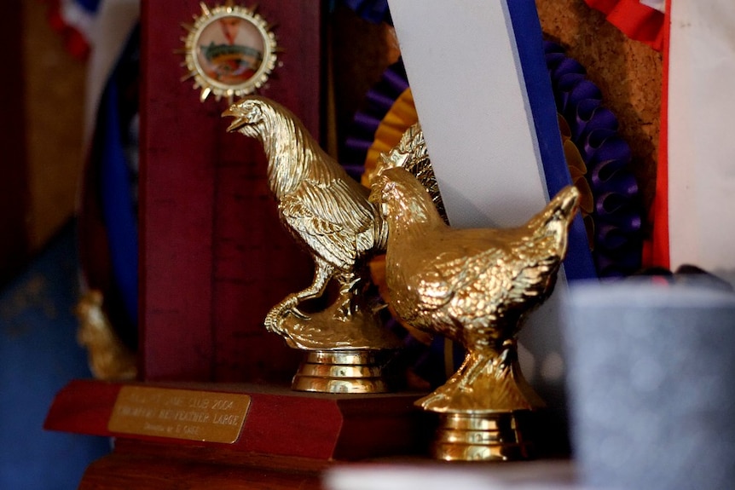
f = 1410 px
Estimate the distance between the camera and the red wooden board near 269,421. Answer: 61.3 cm
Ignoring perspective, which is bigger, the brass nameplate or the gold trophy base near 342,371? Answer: The brass nameplate
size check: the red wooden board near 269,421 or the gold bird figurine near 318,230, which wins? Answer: The red wooden board
